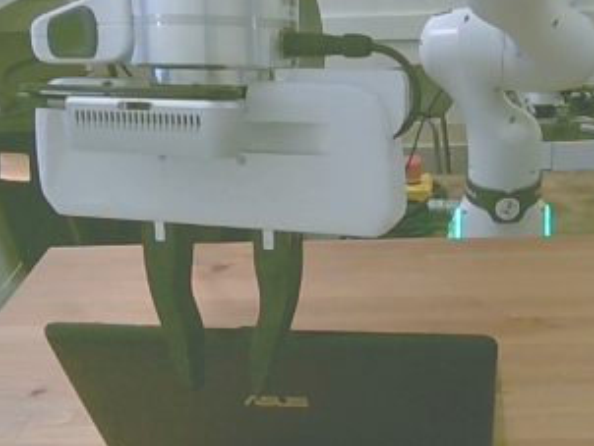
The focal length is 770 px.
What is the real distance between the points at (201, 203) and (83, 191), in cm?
6.9
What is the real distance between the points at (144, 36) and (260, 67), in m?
0.053
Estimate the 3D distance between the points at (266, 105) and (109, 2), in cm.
8.4
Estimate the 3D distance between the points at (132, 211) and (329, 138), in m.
0.117
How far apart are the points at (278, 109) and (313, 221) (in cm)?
5.6
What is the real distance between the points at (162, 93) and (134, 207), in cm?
6.6
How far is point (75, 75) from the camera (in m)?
0.381
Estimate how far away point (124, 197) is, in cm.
40.2
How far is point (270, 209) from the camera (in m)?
0.382
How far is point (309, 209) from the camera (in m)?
0.376
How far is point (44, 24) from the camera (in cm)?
37.3
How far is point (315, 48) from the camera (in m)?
0.367
